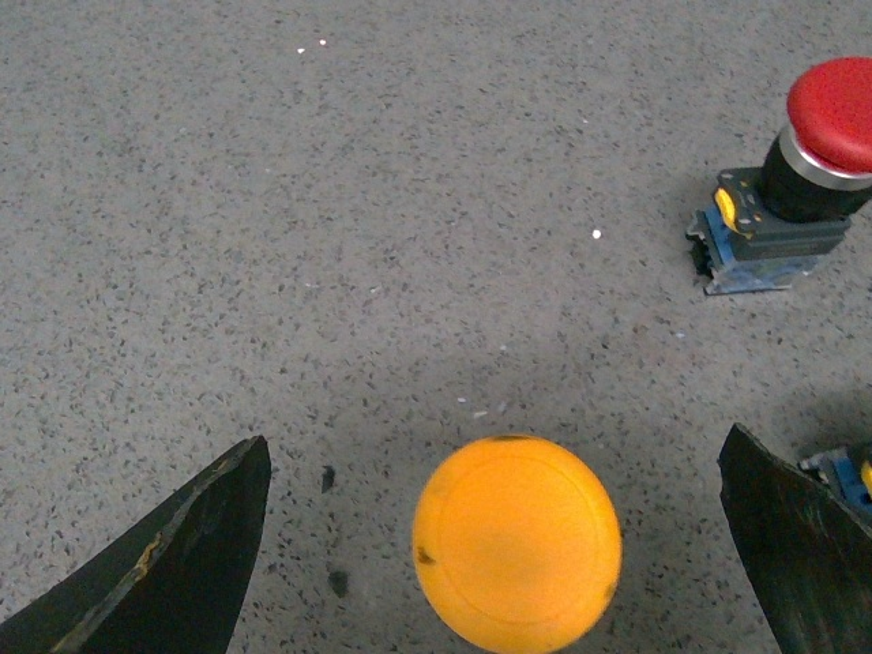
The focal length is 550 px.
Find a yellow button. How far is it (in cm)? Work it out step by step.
Pixel: (515, 532)
Endpoints: (413, 544), (620, 544)
Apparent size = 620 − 413 = 207 px
True size ≈ 3.7 cm
Depth = focal length × true size ÷ apparent size = 550 × 3.7 ÷ 207 = 9.8 cm
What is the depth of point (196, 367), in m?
0.20
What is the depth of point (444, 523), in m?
0.10
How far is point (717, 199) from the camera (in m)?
0.18
